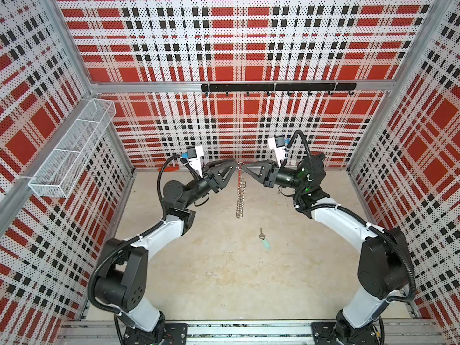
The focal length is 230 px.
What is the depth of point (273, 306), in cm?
81.8
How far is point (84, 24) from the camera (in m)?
0.778
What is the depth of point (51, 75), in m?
0.751
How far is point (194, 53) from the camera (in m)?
0.845
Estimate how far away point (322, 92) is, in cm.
96.3
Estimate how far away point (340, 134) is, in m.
1.139
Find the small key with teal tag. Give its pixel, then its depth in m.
(262, 235), 0.996 m
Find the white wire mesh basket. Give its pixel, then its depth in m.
(56, 177), 0.697 m
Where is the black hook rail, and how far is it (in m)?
(227, 88), 0.906 m
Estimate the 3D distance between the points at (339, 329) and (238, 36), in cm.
98.5
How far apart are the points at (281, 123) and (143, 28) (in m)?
0.657
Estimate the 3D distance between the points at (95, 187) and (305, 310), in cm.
95.1
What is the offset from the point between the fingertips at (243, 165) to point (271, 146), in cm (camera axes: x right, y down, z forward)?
8.1, -5.1, -3.8
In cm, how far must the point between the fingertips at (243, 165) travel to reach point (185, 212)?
22.2
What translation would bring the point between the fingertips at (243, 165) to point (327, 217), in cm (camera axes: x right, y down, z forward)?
21.3, 14.5, -10.7
